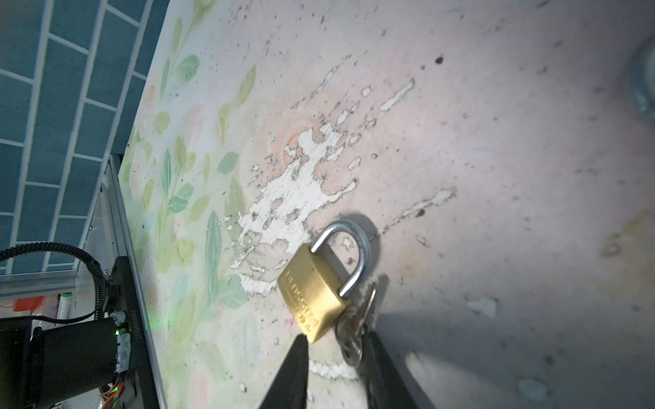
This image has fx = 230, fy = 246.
Give the 3D distance separating the brass padlock located at <315, 294> and the small key located at <349, 328>. 2.0 cm
How wide is the brass padlock located at <315, 294> where the fingers would close on it? 3.1 cm
What's the biggest dimension of the brass padlock located at <315, 294>? 5.1 cm
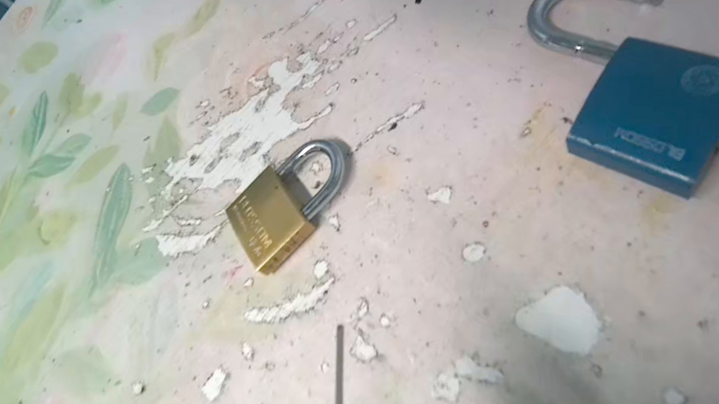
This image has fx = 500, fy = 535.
Give the 3D distance separating the blue open-shackled padlock located at <655, 122> and the brass padlock located at <271, 224>. 12.9 cm
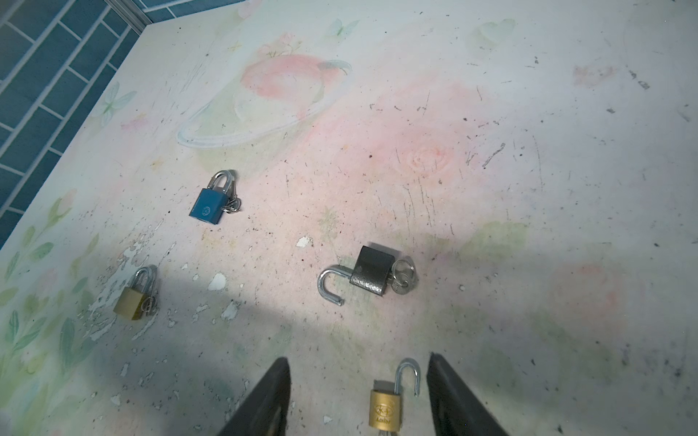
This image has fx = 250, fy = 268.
Give the 3D distance separating the blue padlock located at <216, 200> and the small brass padlock located at <136, 303>. 13.3 cm
